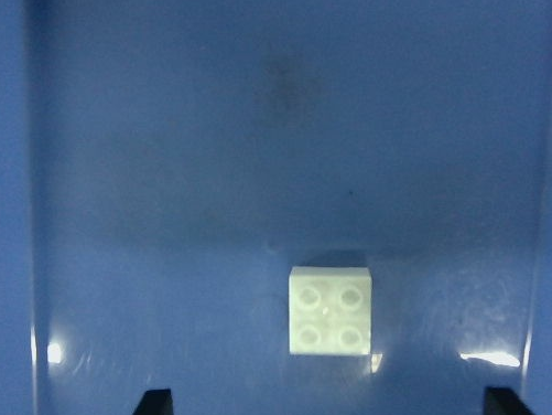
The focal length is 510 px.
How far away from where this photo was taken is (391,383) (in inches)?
8.56

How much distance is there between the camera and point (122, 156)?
8.75 inches

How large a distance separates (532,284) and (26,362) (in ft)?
0.730

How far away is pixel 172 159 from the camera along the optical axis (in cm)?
22.0

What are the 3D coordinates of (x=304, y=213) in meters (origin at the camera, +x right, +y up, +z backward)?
(0.012, -0.003, -0.215)

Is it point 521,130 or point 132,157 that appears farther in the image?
point 132,157

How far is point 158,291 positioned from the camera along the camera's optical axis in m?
0.226

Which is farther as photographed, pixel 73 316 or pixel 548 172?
pixel 73 316

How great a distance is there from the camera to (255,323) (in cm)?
22.2

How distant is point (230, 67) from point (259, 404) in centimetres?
14.6

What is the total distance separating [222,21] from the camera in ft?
0.692

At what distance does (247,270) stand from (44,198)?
95mm

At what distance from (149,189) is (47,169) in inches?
1.82

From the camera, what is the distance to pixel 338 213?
21.3 centimetres

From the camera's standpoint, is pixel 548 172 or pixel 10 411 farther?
pixel 10 411

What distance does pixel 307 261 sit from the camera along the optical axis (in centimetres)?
21.6

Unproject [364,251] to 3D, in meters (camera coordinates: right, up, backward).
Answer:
(0.037, -0.018, -0.213)

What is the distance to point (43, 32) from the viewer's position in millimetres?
221

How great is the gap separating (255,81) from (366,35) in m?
0.048

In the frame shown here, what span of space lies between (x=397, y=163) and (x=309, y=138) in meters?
0.038

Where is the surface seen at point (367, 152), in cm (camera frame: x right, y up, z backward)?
(3.8, 2.2, -20.9)
